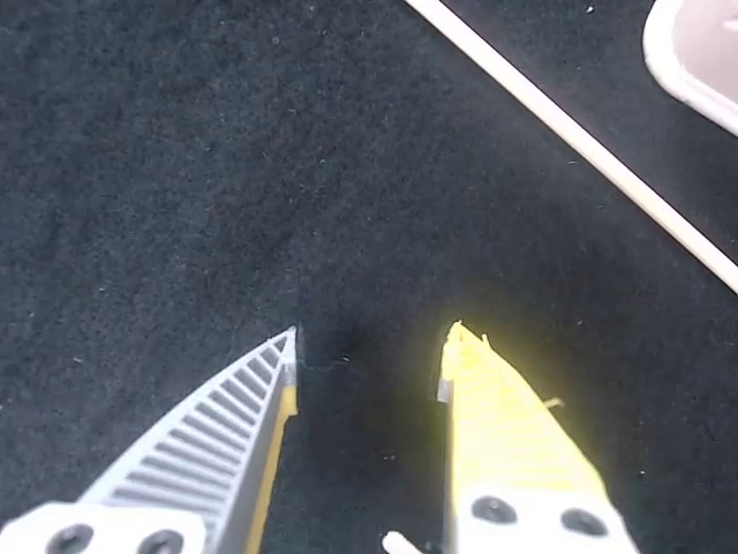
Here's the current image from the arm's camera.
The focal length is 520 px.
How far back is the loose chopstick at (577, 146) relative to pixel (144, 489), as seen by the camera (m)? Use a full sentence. The depth offset of the loose chopstick at (577, 146) relative to pixel (144, 489) is 0.080 metres.
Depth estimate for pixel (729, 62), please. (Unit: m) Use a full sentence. Pixel (729, 62) appears at a camera distance of 0.147 metres.
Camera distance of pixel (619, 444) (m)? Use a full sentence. The distance from the camera to pixel (619, 444) is 0.155 metres.
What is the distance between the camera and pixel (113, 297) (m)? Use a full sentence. The distance between the lens and pixel (113, 297) is 0.141 metres.
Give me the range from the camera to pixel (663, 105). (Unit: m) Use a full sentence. The distance between the lens and pixel (663, 105) is 0.165 metres.
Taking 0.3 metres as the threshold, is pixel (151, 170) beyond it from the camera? No
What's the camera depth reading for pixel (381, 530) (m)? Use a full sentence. In this image, the depth of pixel (381, 530) is roughly 0.145 metres.
